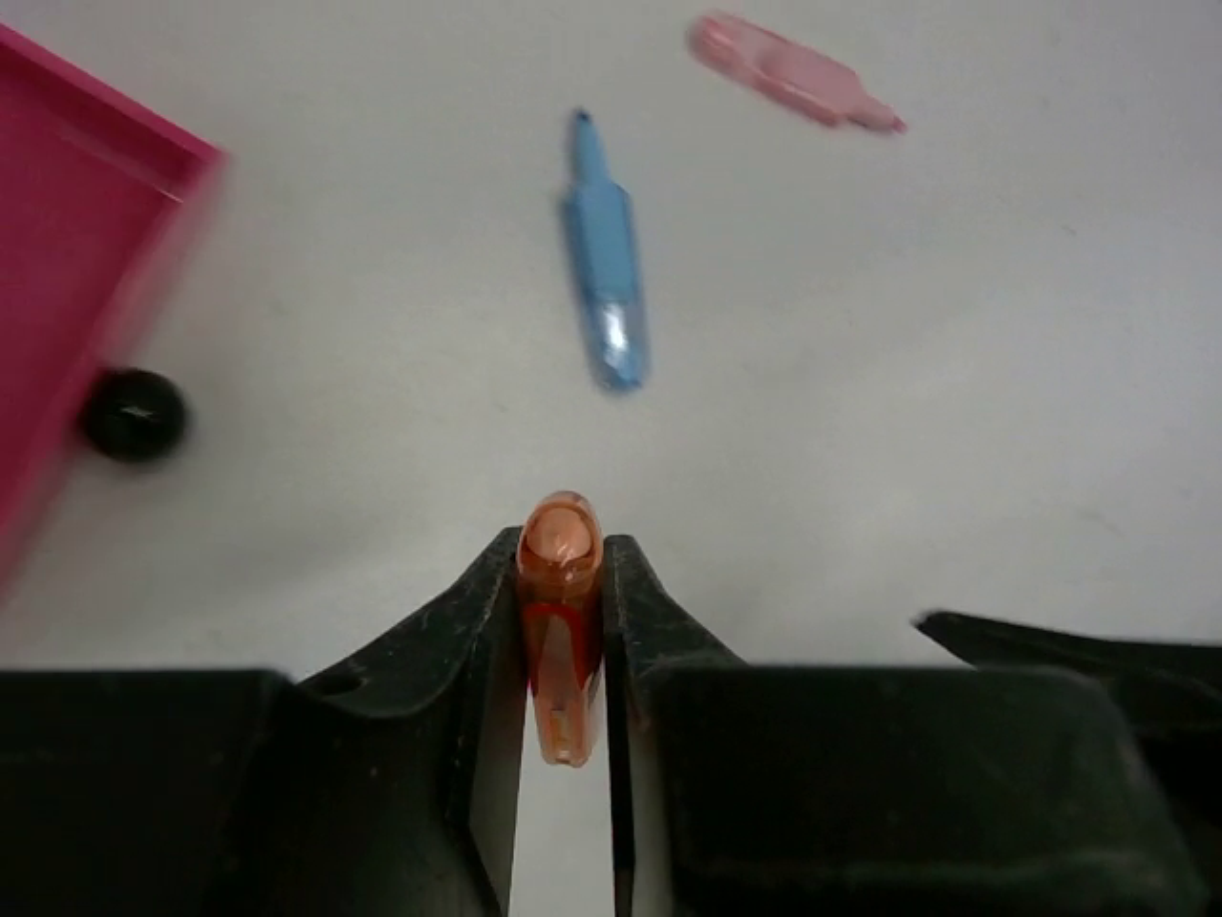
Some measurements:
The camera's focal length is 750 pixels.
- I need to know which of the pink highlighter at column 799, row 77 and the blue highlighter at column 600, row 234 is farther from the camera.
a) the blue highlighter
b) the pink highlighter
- b) the pink highlighter
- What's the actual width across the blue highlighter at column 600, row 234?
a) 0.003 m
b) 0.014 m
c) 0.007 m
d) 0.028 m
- d) 0.028 m
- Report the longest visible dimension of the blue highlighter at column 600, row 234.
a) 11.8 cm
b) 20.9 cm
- a) 11.8 cm
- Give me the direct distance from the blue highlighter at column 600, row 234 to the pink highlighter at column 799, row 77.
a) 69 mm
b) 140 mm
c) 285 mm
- b) 140 mm
